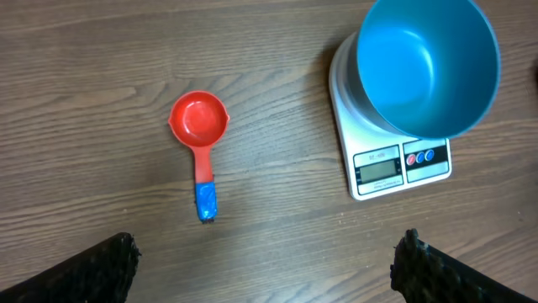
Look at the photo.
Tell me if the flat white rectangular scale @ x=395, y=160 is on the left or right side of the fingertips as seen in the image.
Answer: Right
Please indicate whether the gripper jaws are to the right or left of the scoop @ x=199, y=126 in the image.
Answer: Right
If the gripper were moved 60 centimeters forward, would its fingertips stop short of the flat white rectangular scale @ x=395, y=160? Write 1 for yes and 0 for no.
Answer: 0
